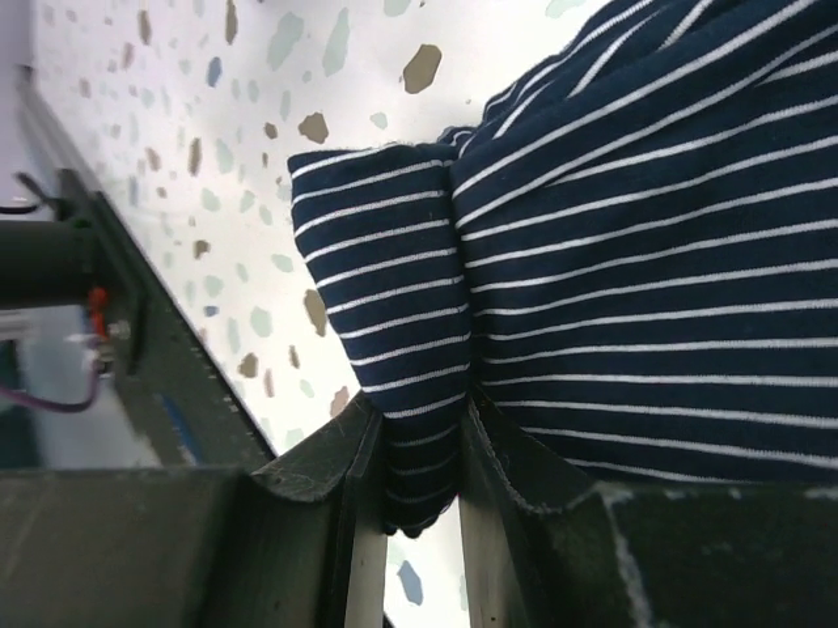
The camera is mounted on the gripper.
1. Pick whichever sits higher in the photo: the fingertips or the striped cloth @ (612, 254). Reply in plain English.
The striped cloth @ (612, 254) is higher in the photo.
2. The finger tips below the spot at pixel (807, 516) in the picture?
No.
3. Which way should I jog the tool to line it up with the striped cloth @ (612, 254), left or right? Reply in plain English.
The side of the gripper that the striped cloth is on is the right.
